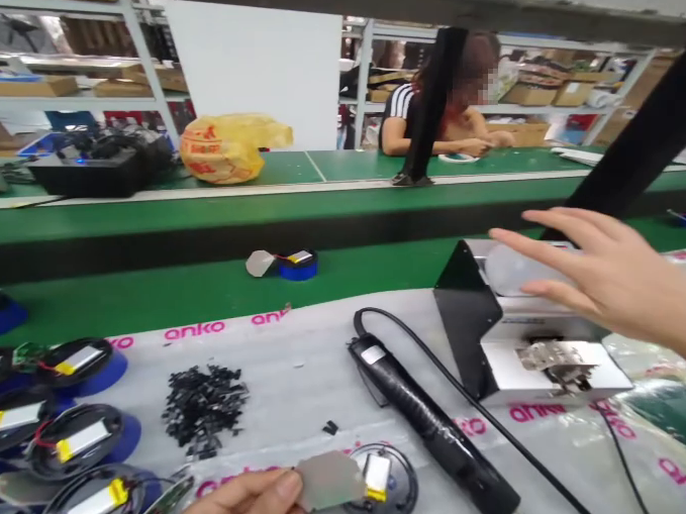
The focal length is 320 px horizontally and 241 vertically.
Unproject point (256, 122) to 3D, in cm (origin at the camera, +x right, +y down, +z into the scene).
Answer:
(-19.0, -39.2, 66.7)

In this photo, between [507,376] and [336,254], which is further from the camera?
[336,254]

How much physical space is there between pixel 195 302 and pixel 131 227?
385mm

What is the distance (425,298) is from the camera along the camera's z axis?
44.0cm

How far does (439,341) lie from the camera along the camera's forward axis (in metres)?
0.39

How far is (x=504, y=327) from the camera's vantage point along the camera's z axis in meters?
0.32

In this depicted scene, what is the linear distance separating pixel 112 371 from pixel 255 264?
217 mm

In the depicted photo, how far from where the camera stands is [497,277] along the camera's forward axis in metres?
0.29

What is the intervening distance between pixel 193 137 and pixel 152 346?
1.689 feet

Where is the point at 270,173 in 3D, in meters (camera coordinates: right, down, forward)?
(-0.181, -0.283, 0.781)

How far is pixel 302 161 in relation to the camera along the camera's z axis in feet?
2.88

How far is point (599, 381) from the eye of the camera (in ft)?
0.94

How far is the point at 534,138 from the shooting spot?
1981 mm

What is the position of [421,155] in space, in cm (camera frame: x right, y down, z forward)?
(18.0, -30.6, 68.8)

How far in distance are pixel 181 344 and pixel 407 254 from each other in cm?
36.6

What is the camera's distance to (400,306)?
431 millimetres

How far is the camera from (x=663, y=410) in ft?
1.15

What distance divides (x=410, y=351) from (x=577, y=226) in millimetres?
239

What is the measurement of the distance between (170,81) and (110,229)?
5.730 ft
